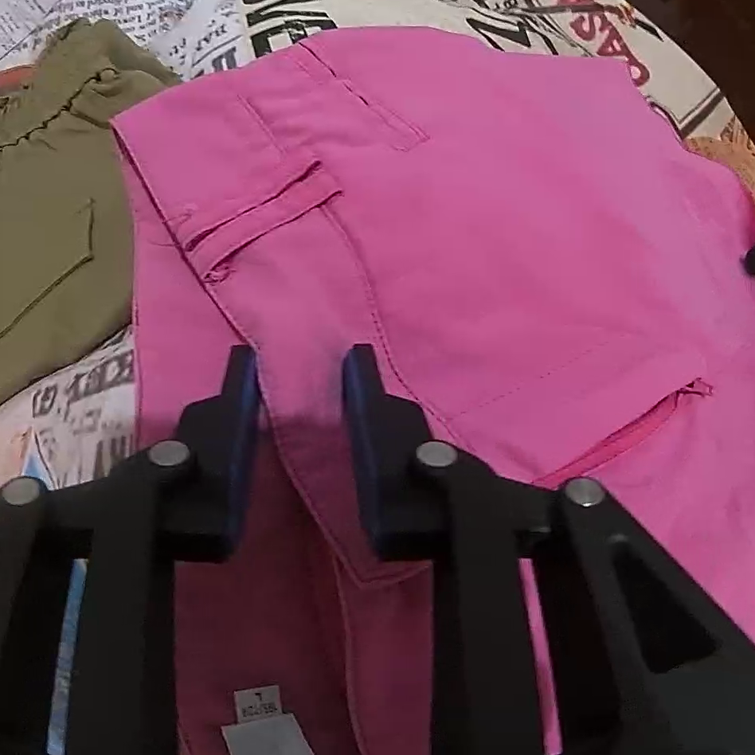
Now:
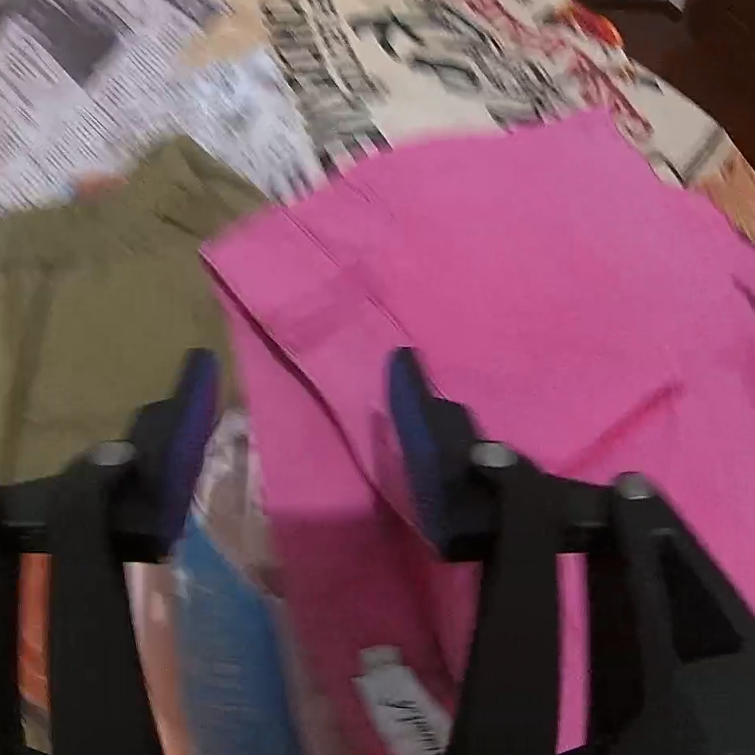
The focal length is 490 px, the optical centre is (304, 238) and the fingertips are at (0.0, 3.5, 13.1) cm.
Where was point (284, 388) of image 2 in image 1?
[191, 313]
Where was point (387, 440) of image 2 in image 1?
[320, 411]
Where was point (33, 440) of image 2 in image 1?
out of view
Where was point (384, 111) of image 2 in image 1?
[342, 7]
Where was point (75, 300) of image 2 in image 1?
out of view
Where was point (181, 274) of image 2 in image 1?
[82, 170]
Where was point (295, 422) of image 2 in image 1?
[196, 355]
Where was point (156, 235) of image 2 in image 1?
[60, 128]
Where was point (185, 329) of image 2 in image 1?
[79, 235]
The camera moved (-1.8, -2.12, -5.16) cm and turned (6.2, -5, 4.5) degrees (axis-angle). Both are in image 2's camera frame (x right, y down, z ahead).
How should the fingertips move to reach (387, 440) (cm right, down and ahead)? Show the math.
Match in image 1: (320, 411)
Lens distortion: too large to triangulate
Estimated depth: about 15.5 cm
Right of the camera: about 2.8 cm
Down from the camera: about 6.9 cm
From the fingertips = (right, down, depth) - fingertips = (2.8, 6.9, 15.5) - (0.0, 3.5, 13.1) = (2.8, 3.4, 2.4) cm
Would the fingertips close on that exact spot? no
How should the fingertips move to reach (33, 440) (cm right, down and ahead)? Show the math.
Match in image 1: out of view, so can't triangulate
Estimated depth: about 22.3 cm
Right of the camera: about -15.0 cm
Down from the camera: about 11.2 cm
From the fingertips = (right, down, depth) - fingertips = (-15.0, 11.2, 22.3) - (0.0, 3.5, 13.1) = (-15.0, 7.7, 9.2) cm
Would the fingertips close on that exact spot? no
